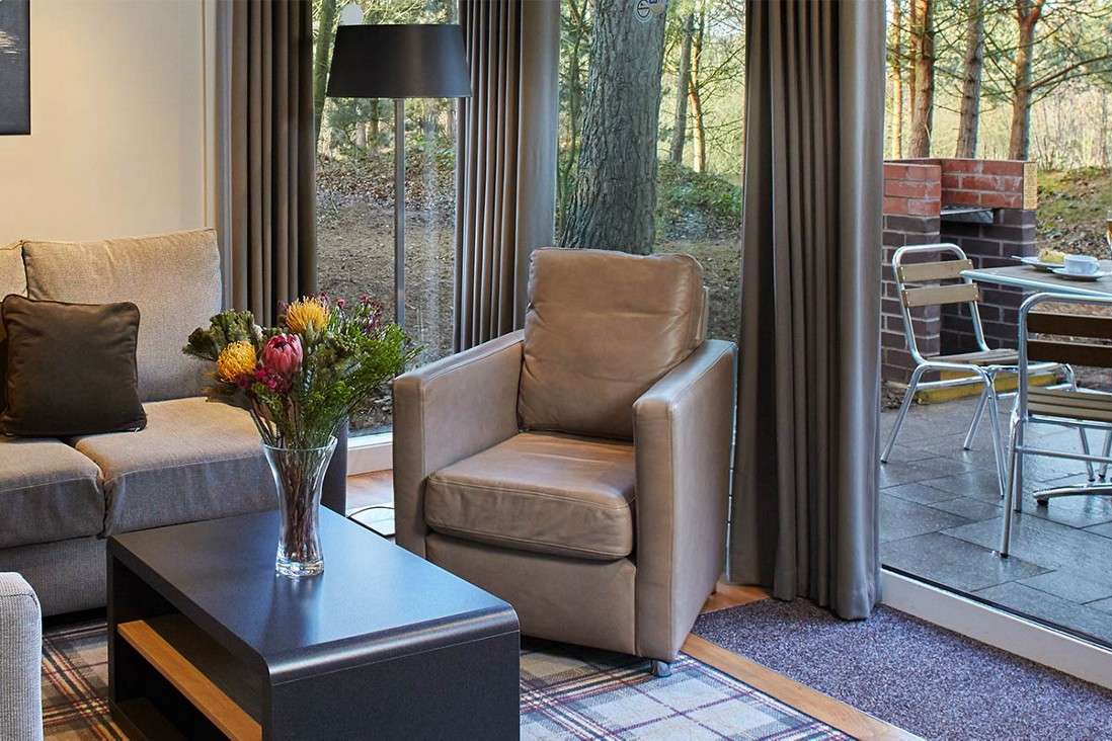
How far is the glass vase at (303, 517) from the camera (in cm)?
270.3
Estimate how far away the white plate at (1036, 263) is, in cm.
335.5
